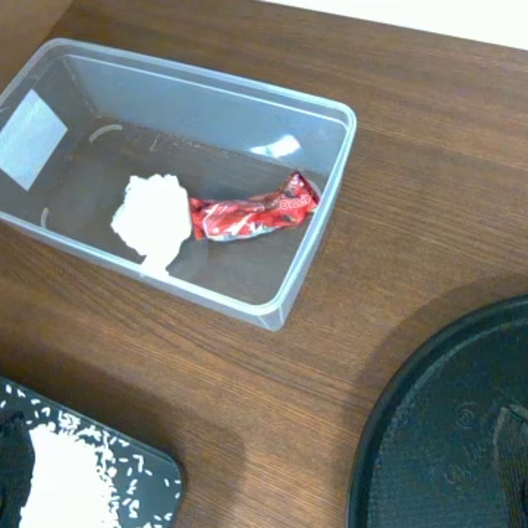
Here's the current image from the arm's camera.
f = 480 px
<question>How much farther forward along the gripper's pointing direction is the red wrapper than the fingertips, in m? Format: JSON</question>
<answer>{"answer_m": 0.337}</answer>
<question>How far apart sideways are the gripper tips and the red wrapper, and in what direction, in m? Format: JSON Count right as positive.</question>
<answer>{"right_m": -0.033}</answer>
